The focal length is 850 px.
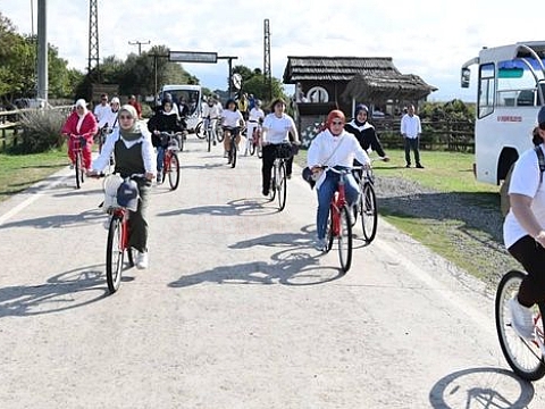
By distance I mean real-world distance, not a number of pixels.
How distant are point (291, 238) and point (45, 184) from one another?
7.50 m

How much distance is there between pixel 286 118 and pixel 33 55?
2725 inches

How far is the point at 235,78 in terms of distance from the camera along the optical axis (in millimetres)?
43959

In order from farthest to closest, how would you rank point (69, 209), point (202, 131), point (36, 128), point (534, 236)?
point (202, 131)
point (36, 128)
point (69, 209)
point (534, 236)

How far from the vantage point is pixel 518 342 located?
5.62 meters

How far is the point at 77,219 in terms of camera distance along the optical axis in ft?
38.9

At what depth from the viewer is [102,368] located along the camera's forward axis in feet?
17.9

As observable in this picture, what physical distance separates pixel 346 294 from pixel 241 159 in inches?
645

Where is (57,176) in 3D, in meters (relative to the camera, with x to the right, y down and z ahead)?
(-4.63, -0.60, 18.03)

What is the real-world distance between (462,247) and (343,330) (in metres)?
4.55

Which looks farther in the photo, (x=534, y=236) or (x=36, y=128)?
(x=36, y=128)

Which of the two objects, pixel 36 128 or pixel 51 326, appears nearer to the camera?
pixel 51 326

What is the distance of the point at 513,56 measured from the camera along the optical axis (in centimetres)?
1526

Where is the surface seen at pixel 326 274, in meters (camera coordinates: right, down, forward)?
(0.54, 0.70, 8.56)

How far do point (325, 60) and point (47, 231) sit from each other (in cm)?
3409

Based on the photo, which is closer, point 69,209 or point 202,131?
point 69,209

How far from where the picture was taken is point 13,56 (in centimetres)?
7672

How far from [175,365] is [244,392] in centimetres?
67

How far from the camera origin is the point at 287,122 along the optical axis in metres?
14.3

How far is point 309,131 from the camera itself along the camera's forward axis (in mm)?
33078

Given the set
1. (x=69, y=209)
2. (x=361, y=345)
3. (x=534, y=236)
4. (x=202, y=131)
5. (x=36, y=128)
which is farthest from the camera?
(x=202, y=131)

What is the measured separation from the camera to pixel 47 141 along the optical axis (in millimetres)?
25386

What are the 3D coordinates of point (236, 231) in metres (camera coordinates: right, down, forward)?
(-0.47, 0.35, 11.16)
